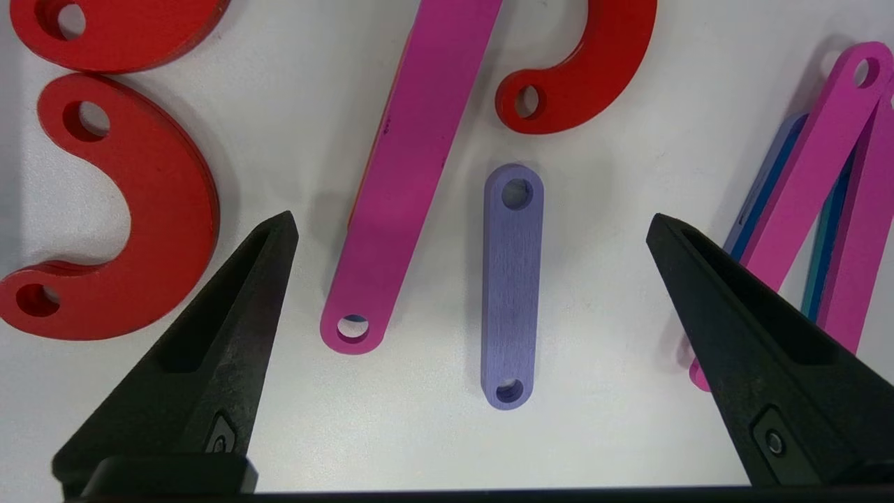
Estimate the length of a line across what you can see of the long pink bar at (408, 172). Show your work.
Physical span ≈ 1.9 cm
Opposite edges: (370, 159), (437, 182)
Span in the image = √((437 - 370)² + (182 - 159)²) = 71 px
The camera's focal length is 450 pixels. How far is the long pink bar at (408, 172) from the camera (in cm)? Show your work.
Distance = focal length × physical span / span in the image = 450 × 1.9 / 71 = 12.0 cm
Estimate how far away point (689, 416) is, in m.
0.194
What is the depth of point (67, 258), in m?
0.124
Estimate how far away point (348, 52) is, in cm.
12.3
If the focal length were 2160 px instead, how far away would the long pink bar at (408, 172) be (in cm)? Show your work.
Distance = focal length × physical span / span in the image = 2160 × 1.9 / 71 = 57.8 cm
